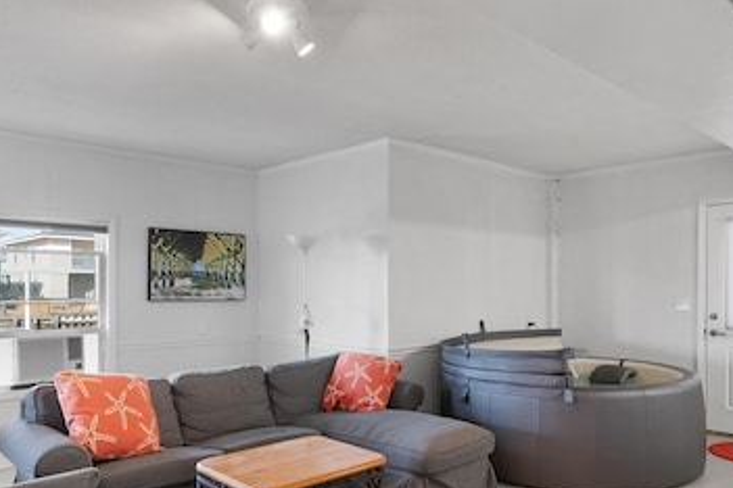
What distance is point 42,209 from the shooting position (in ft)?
16.5

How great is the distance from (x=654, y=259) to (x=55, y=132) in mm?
5281

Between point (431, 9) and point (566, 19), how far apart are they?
0.74 meters

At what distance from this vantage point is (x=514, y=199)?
610cm

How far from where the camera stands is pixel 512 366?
4.16 metres

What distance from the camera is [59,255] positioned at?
5.23 meters

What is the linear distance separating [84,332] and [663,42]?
4832 mm

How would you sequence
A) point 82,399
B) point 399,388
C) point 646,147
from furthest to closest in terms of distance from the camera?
point 646,147
point 399,388
point 82,399

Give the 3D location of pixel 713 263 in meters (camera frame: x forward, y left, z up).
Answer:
(5.31, -3.11, -0.19)

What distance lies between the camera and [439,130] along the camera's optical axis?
187 inches

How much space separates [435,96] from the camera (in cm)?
393

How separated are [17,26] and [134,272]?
2.83 m

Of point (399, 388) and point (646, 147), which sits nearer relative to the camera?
point (399, 388)

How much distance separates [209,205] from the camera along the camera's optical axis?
19.7ft

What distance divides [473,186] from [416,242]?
95 cm

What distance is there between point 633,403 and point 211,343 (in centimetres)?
387

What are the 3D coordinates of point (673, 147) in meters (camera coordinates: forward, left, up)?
(5.19, -2.63, 0.81)

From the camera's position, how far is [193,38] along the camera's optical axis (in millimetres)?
3081

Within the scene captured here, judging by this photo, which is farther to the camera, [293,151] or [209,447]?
[293,151]

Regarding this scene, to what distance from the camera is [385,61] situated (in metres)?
3.35

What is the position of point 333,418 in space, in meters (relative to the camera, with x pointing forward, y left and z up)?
(4.01, 0.22, -1.19)

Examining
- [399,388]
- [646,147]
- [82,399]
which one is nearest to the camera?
[82,399]

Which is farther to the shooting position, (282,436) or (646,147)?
(646,147)
